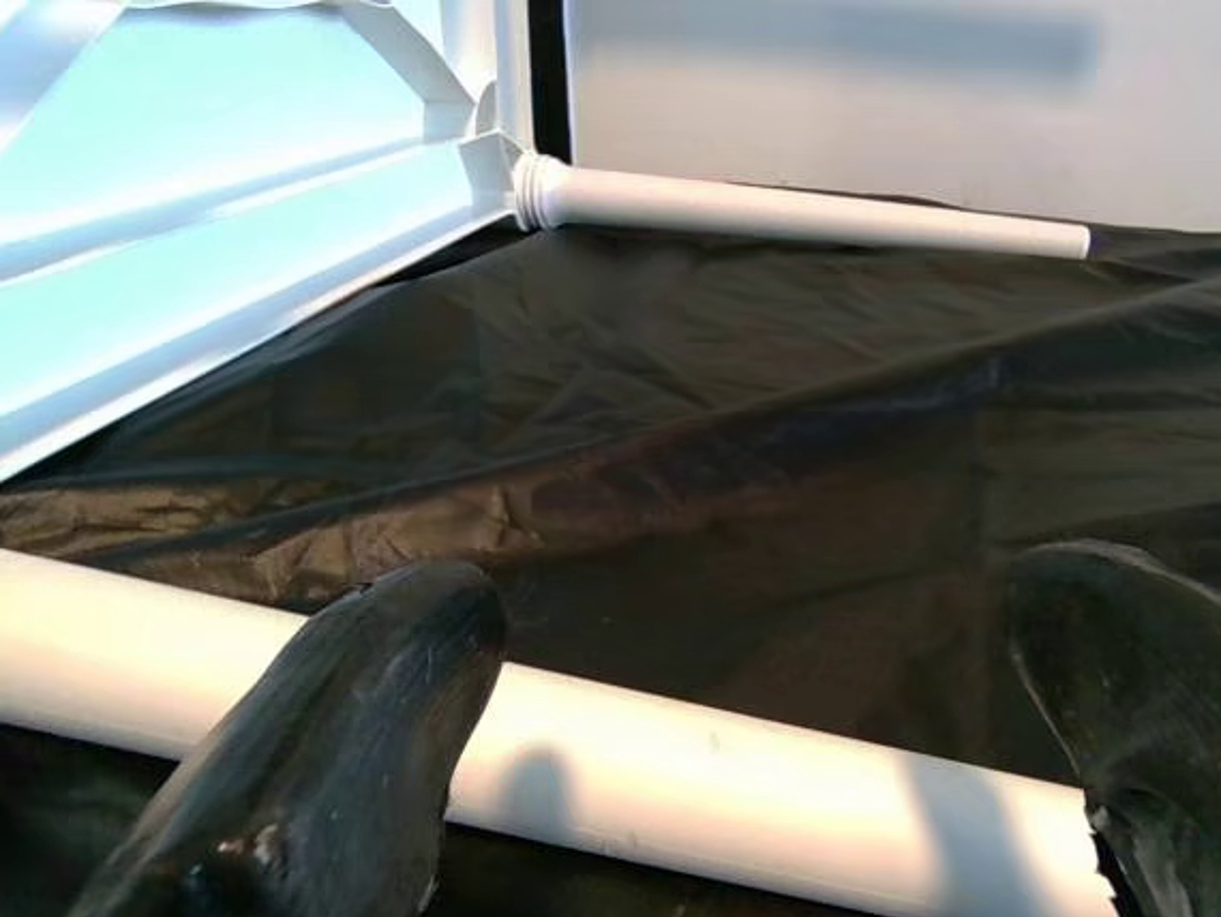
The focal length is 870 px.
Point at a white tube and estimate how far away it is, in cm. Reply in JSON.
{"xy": [553, 193], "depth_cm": 56.3}
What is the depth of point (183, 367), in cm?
31.9
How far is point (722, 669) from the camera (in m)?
0.20
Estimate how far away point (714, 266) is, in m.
0.52
